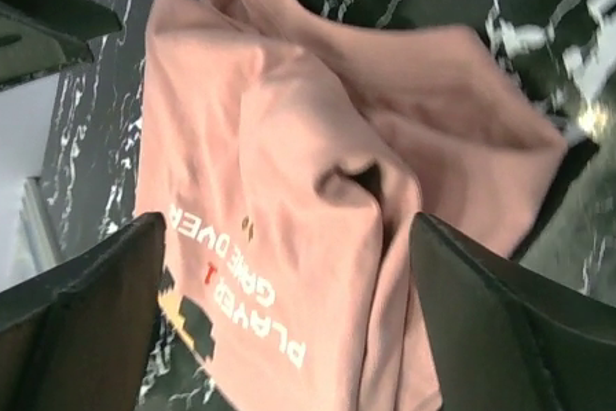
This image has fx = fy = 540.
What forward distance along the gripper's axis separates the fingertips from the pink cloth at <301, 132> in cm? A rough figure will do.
~7cm
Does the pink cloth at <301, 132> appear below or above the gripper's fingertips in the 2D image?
above
